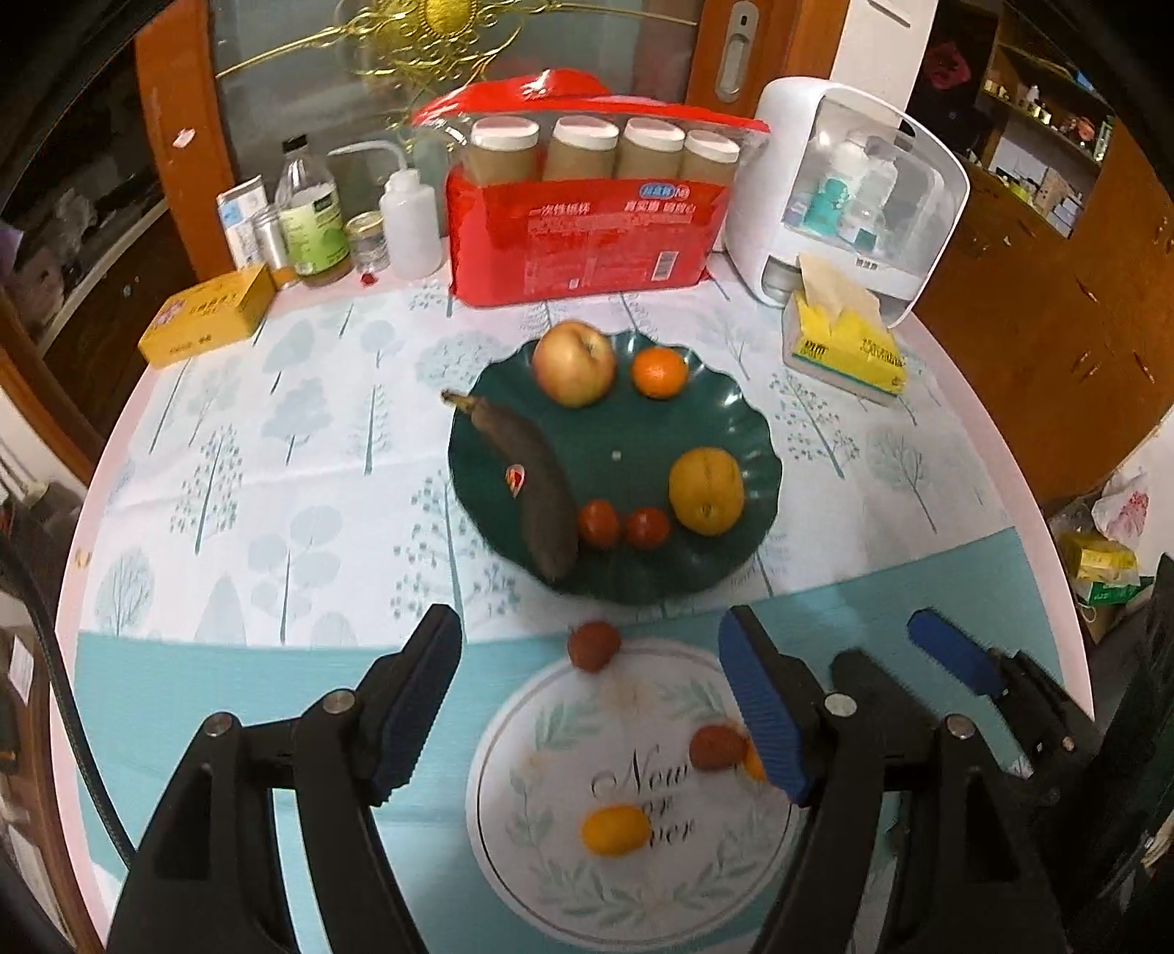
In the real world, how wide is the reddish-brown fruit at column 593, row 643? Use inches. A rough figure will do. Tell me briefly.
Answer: About 1 in, judging by the image.
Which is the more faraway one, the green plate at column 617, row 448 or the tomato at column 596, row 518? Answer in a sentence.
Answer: The green plate is deeper.
